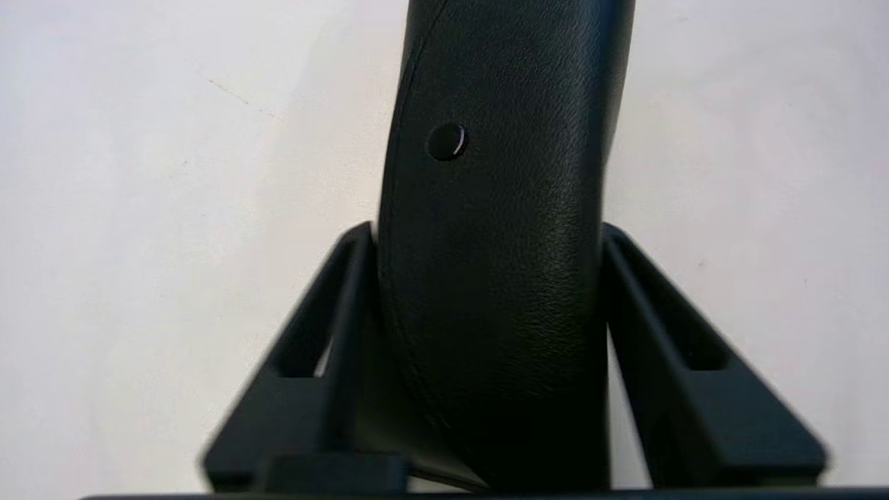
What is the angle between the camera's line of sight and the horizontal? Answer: 76°
